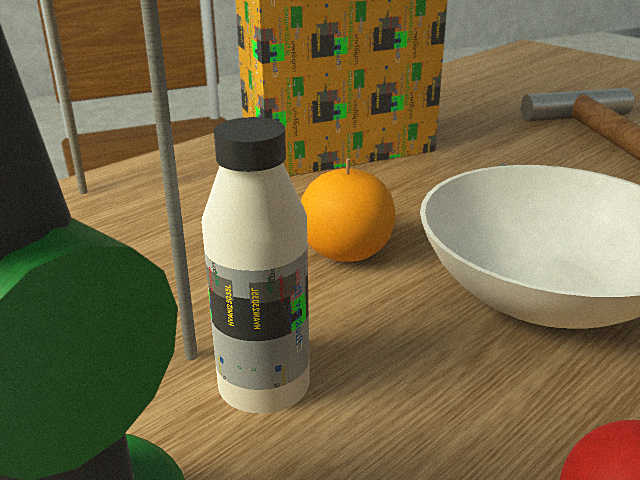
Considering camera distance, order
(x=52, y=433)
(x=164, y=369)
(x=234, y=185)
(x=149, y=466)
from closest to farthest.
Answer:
(x=52, y=433), (x=164, y=369), (x=149, y=466), (x=234, y=185)

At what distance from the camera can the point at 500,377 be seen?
0.360 meters

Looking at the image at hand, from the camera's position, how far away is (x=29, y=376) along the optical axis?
6.76 inches

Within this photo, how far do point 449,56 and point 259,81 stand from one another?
3.944 m

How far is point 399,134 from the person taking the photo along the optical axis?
0.607 m

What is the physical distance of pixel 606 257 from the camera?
0.447 m

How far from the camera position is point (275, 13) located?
1.692ft

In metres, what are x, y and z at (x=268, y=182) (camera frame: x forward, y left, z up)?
(0.289, 0.022, 0.024)

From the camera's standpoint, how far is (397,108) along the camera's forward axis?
0.594m

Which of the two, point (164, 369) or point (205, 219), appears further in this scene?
point (205, 219)

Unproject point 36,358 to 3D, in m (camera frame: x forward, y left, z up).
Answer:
(0.172, 0.070, -0.029)

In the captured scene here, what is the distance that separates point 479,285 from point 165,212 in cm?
26.1

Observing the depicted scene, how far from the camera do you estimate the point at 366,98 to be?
57.8 cm

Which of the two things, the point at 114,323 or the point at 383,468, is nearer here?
the point at 114,323

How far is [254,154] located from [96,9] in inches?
62.17

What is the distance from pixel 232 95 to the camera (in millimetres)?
3598

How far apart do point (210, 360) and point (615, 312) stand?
21.1 centimetres
